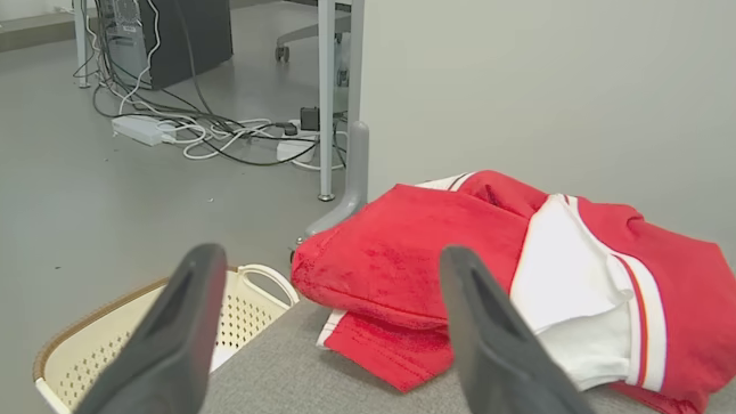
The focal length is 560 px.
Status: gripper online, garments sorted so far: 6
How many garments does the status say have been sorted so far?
The status says 6 garments have been sorted so far.
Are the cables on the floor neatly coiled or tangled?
The cables are tangled together in a loose mess.
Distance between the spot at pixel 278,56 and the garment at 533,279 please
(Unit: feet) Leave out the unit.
6.8
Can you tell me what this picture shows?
A red and white garment lies in a heap on a grey surface between two gripper fingers, with a cream basket beside it and tangled cables on the floor behind.
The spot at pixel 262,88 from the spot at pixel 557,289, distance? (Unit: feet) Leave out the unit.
5.7
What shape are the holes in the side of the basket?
The holes are small and round.
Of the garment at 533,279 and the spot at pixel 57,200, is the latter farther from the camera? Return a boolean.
true
